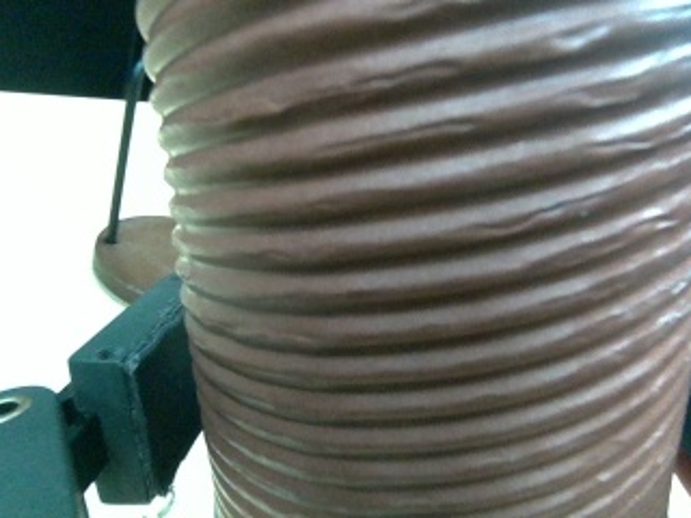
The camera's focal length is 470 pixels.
### Please tell me whether the spot at 175,383 or the spot at 89,156 is farther from the camera.
The spot at 89,156.

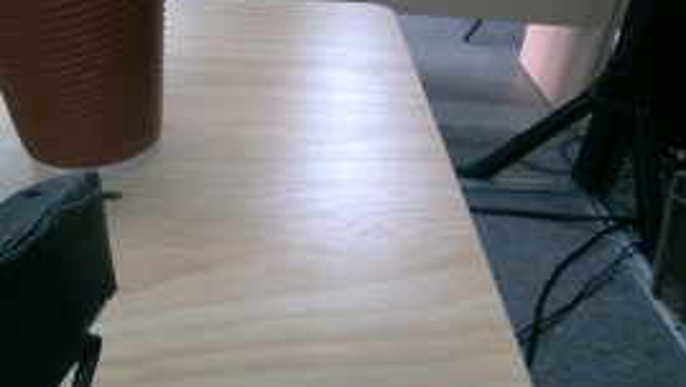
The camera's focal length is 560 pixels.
### Please tell me whether the spot at 154,350 or the spot at 210,82 is farther from the camera.
The spot at 210,82.

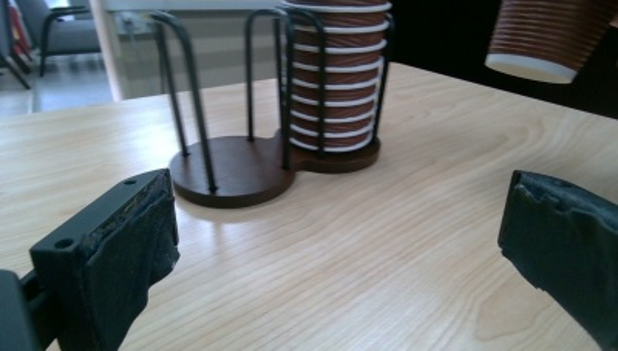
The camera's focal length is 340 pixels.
### Please tell me whether the spot at 37,218 or the spot at 379,158 is farther from the camera.
The spot at 379,158.

